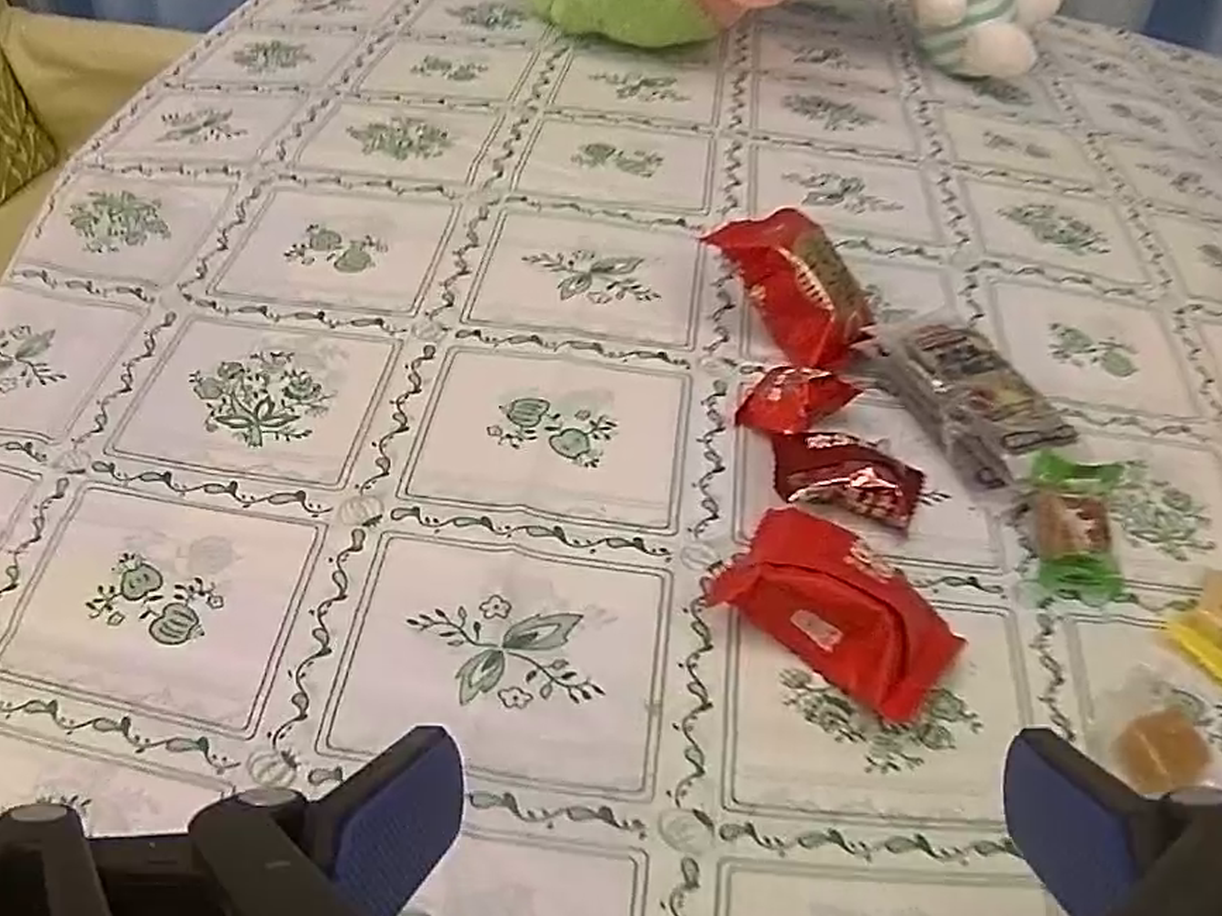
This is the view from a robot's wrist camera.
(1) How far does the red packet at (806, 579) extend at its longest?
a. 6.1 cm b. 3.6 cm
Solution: a
